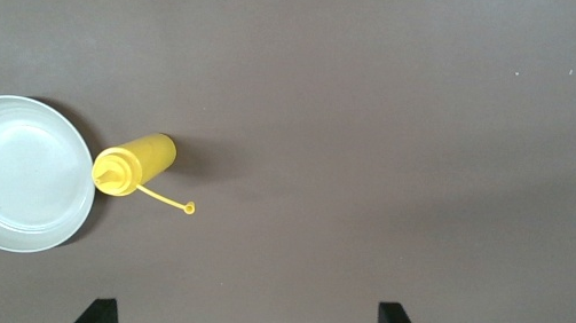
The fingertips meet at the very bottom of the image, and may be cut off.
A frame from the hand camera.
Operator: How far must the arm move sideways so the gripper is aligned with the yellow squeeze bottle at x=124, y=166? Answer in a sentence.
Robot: Measured sideways from the fingers, the position of the yellow squeeze bottle at x=124, y=166 is 5.3 in to the left.
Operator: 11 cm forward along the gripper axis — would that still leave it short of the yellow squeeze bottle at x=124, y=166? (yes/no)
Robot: Yes.
